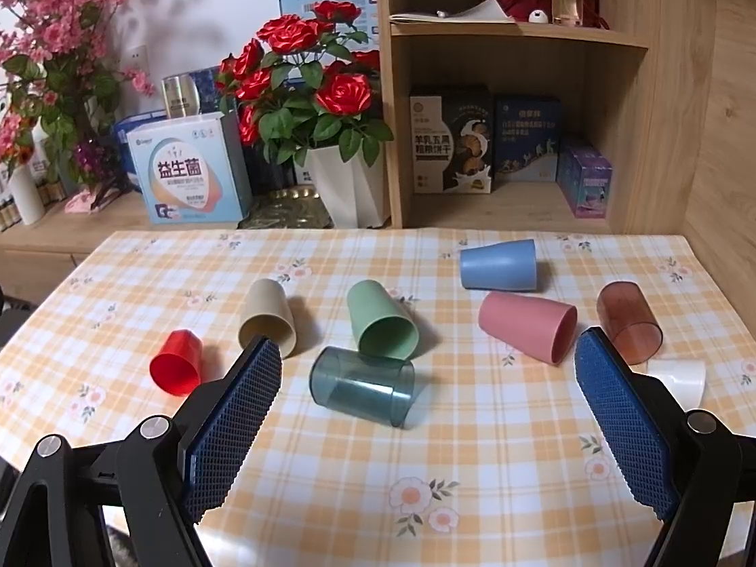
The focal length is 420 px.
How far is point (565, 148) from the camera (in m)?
0.89
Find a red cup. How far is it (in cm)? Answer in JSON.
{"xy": [177, 367], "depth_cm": 43.4}
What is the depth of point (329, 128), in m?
0.62
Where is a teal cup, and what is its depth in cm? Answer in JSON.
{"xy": [372, 388], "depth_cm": 37.4}
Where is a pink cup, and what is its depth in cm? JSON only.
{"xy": [538, 327], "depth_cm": 44.2}
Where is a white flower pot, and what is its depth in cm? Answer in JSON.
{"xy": [350, 189], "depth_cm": 73.4}
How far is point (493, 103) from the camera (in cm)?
83.3
